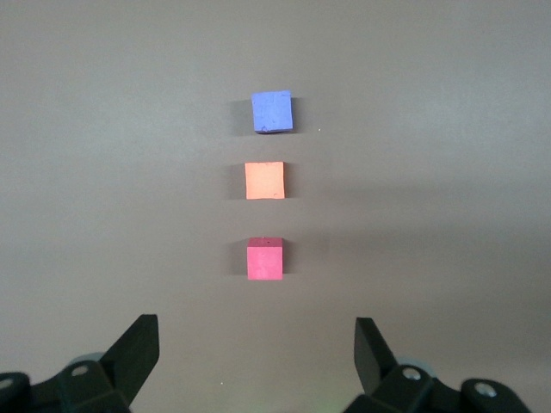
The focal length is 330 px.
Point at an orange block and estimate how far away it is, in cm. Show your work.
Location: (266, 181)
Edges: (245, 180), (284, 180)
Size in the image = 284 − 245 = 39 px
True size ≈ 6.3 cm
Depth = focal length × true size / size in the image = 330 × 6.3 / 39 = 53.3 cm
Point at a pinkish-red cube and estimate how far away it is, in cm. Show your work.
Location: (266, 259)
Edges: (264, 237), (264, 280)
Size in the image = 280 − 237 = 43 px
True size ≈ 7.5 cm
Depth = focal length × true size / size in the image = 330 × 7.5 / 43 = 57.6 cm
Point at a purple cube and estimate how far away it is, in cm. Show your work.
Location: (271, 112)
Edges: (271, 92), (273, 133)
Size in the image = √((273 − 271)² + (133 − 92)²) = 41 px
True size ≈ 6.4 cm
Depth = focal length × true size / size in the image = 330 × 6.4 / 41 = 51.5 cm
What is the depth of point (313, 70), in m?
0.575
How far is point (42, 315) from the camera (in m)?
0.644
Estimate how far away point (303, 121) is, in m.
0.589
